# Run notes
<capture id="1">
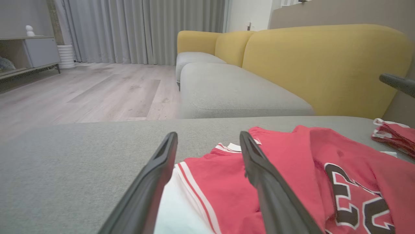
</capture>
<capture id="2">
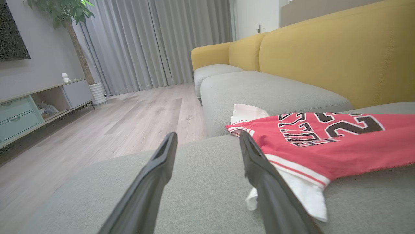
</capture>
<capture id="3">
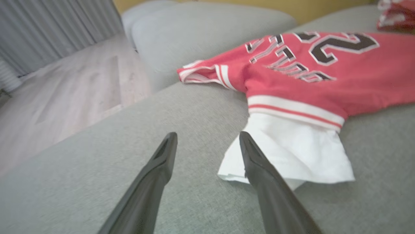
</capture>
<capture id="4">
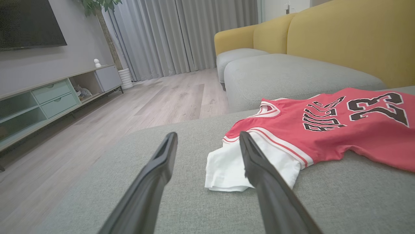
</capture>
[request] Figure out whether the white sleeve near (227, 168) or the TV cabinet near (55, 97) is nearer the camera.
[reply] the white sleeve
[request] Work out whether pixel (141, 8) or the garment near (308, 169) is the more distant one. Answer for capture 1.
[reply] pixel (141, 8)
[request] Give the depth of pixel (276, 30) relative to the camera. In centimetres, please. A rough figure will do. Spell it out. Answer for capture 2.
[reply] one hundred twenty-five centimetres
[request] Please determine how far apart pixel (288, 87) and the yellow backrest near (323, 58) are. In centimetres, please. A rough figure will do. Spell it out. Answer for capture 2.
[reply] twenty-three centimetres
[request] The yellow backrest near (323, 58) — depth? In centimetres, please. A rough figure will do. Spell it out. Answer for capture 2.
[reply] seventy-six centimetres
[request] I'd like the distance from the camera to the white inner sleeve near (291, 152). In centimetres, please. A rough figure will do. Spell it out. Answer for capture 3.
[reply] fourteen centimetres
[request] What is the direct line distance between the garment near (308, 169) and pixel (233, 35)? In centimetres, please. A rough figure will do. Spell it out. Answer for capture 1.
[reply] one hundred ninety-four centimetres
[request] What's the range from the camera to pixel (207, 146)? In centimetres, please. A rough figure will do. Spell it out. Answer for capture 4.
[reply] thirty-one centimetres
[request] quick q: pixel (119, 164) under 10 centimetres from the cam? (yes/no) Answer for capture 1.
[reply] no
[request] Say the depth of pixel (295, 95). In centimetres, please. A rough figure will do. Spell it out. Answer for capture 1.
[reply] eighty centimetres
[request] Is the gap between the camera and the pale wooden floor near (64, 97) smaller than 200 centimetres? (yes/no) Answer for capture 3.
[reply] yes
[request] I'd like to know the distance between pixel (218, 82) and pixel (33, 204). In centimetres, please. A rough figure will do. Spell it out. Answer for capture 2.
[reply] one hundred thirty centimetres
